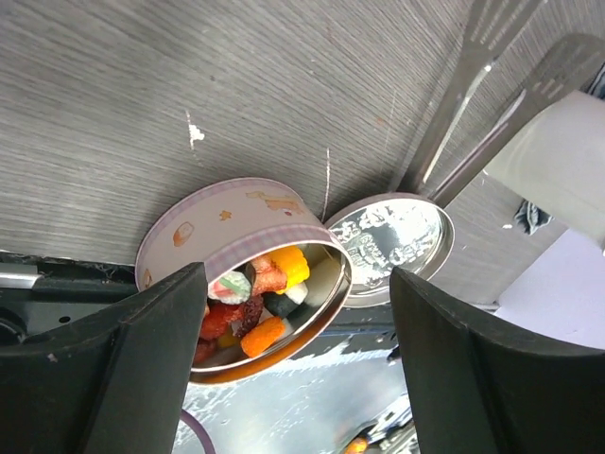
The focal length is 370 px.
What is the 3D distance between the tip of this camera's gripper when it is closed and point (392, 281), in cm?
3.8

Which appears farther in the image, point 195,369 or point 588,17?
point 588,17

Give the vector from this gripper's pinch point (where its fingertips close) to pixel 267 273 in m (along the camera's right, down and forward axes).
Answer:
(-0.021, 0.013, 0.094)

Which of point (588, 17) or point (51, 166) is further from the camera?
point (588, 17)

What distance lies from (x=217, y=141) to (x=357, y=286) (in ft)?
0.725

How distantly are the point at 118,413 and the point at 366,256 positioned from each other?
29.1 centimetres

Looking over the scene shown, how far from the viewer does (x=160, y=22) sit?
0.533 ft

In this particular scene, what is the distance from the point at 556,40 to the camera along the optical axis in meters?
0.318

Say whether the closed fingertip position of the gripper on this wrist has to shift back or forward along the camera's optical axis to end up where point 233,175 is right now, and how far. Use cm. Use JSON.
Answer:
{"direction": "forward", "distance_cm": 8.7}

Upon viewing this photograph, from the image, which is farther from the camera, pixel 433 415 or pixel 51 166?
pixel 51 166

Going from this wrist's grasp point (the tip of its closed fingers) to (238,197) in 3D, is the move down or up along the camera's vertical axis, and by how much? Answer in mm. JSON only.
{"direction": "up", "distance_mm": 36}

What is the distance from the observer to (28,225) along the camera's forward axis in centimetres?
19.0

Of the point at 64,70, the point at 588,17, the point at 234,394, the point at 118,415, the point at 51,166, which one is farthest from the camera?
the point at 234,394

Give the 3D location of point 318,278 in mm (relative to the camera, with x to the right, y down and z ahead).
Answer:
(12, 39, 288)

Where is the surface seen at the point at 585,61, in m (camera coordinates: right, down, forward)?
(0.233, -0.137, 0.303)

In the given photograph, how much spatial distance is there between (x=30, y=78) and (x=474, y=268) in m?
0.595

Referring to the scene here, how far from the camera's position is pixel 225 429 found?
48.0 cm

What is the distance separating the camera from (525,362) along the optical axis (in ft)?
0.198

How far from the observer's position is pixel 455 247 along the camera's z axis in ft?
1.626

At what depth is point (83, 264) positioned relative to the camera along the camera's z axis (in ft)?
0.738

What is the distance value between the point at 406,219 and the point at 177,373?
0.255 metres

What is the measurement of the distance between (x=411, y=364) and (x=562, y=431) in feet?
0.211

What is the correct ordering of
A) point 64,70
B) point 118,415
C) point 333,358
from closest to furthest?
point 118,415 < point 64,70 < point 333,358

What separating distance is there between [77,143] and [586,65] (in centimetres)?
37.5

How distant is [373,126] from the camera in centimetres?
27.1

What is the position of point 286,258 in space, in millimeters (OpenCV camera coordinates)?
(-11, 20, 251)

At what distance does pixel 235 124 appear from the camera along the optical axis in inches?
8.40
